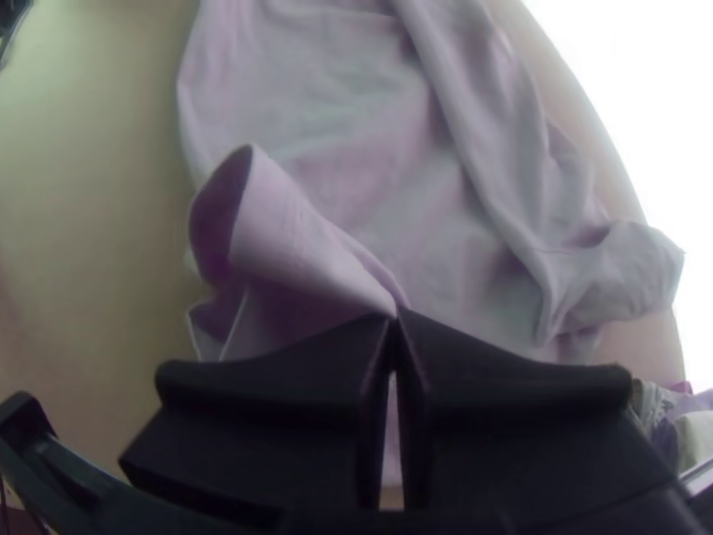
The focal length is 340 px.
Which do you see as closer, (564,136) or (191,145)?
(191,145)

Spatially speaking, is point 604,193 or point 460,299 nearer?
point 460,299

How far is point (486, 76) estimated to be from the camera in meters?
0.275

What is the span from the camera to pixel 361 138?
241mm

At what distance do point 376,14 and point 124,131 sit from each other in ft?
0.886

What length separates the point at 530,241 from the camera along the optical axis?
23.5cm

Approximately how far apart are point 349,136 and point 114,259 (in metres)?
0.190

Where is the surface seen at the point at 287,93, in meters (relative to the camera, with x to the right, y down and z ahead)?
(-0.057, -0.134, 0.239)

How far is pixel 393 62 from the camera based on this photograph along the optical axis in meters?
0.271

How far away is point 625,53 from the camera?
39.7 centimetres

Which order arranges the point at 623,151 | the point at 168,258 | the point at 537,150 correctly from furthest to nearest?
the point at 623,151 → the point at 537,150 → the point at 168,258

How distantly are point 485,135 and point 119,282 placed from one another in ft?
1.012

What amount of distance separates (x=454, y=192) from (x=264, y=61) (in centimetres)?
19.4

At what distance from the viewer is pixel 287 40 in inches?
9.82

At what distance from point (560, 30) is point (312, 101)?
1.636 ft

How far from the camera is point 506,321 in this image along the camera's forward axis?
0.247 m

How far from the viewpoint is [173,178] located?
0.205m

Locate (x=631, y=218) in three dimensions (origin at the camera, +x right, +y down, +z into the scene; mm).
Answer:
(351, -53, 329)

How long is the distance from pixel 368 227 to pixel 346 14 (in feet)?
0.752

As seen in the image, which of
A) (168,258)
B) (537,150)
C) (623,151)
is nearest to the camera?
(168,258)

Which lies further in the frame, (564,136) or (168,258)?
(564,136)

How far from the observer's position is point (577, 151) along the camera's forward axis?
0.283 metres

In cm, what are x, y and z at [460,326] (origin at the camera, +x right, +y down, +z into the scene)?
(7.4, 4.4, 23.6)
